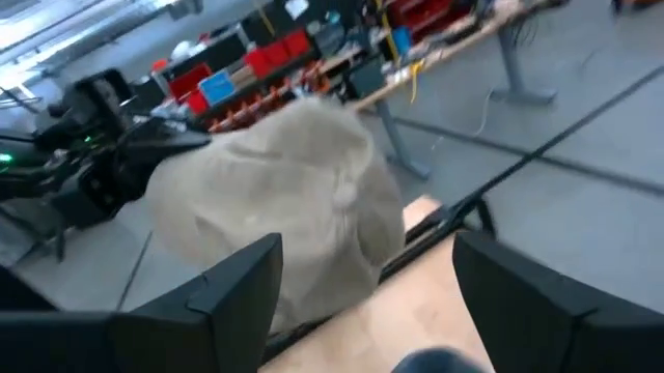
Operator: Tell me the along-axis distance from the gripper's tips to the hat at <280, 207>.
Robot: Still 12.7 cm.
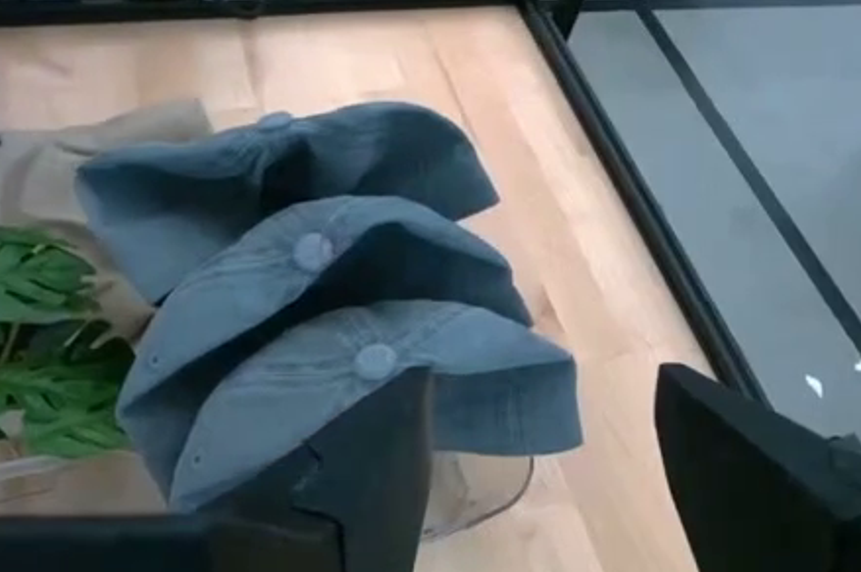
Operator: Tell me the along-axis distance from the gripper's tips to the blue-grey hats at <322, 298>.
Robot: Still 17.2 cm.
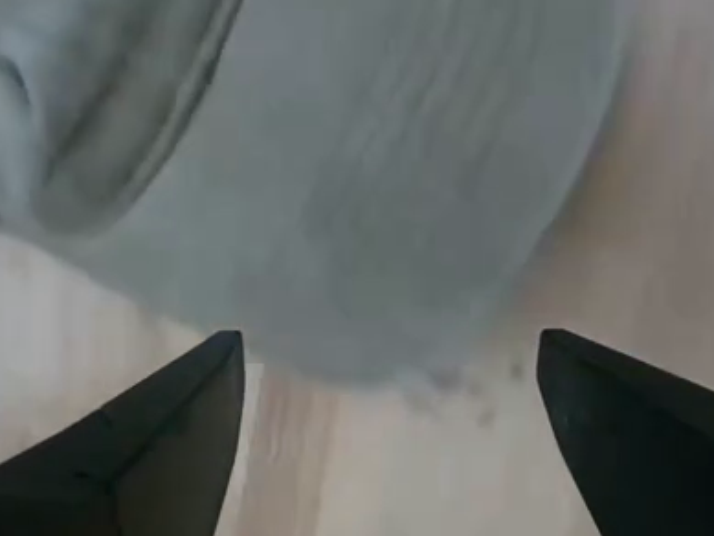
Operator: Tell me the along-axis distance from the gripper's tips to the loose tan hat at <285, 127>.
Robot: Still 6.6 cm.
